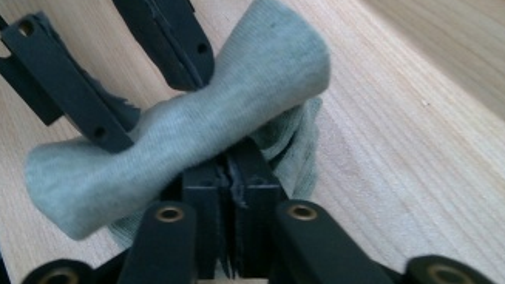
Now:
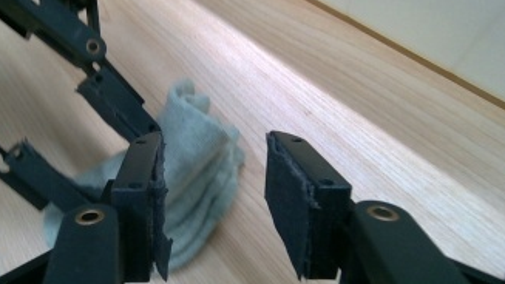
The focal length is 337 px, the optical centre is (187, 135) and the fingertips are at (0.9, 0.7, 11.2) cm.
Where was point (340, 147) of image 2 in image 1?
[469, 158]
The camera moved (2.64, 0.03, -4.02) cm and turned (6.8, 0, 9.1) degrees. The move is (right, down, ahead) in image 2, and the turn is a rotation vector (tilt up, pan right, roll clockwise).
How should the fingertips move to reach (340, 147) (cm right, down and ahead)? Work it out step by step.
Match in image 1: (469, 158)
Lens distortion: small
With the camera's turn undone = (469, 158) rotated by (-6.8, 0, -9.1) degrees = (474, 153)
Shift in x = 474 − 340 = 134 px
Pixels from centre = 474 − 187 = 287 px
Depth = (focal length × move right − pixels from centre × move ahead) ÷ shift = (337 × 2.64 − 287 × (-4.02)) ÷ 134 = (889.68 − (-1153.74)) ÷ 134 = 2043.42 ÷ 134 = 15.2 cm
Right of the camera = (x − centre x) × depth ÷ focal length = (340 − 187) × 15.2 ÷ 337 = 6.9 cm
Down from the camera = (y − centre y) × depth ÷ focal length = (147 − 135) × 15.2 ÷ 337 = 0.5 cm
Offset = (right, down, depth) − fingertips = (6.9, 0.5, 15.2) − (0.9, 0.7, 11.2) = (6.0, -0.2, 4.0) cm
Between the fingers? no
